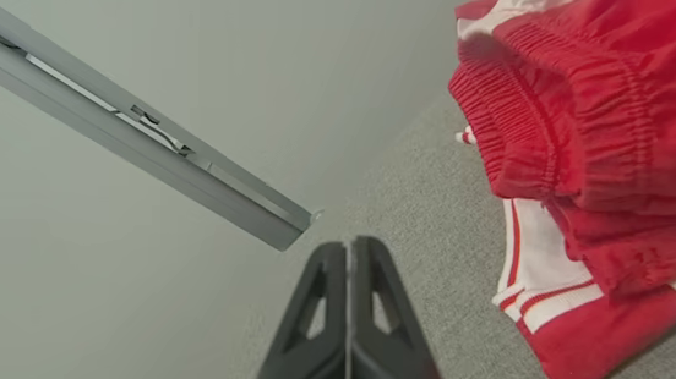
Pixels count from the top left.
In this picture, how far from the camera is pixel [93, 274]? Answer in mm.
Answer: about 810 millimeters
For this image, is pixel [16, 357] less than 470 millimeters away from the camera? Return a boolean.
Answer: false
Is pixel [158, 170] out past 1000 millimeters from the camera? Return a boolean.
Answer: false
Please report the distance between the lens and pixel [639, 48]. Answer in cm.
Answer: about 19.0 centimeters
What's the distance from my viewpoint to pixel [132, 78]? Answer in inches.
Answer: about 27.1 inches
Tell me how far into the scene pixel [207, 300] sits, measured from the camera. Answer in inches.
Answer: about 33.3 inches
